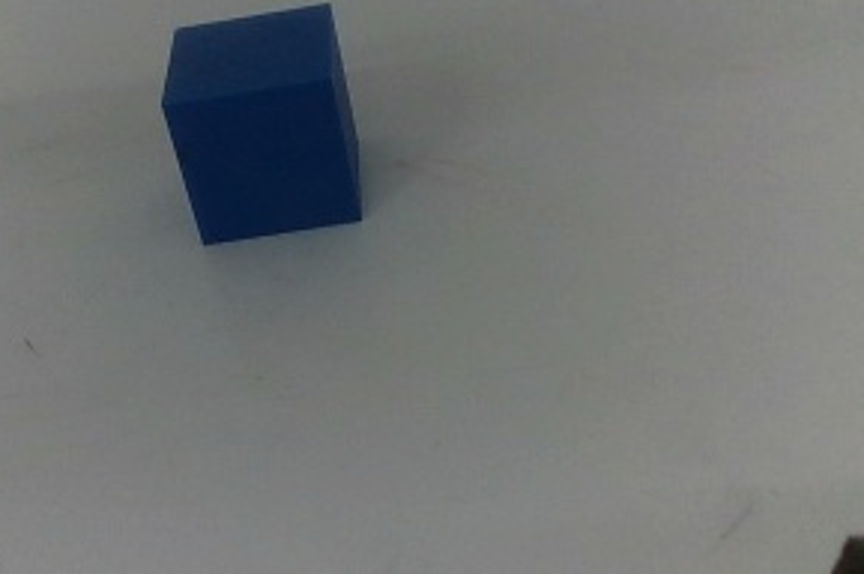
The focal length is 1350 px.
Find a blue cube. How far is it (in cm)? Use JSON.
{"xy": [255, 82], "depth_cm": 39.6}
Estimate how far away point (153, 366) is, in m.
0.379
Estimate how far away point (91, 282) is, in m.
0.420
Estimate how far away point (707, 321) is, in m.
0.352
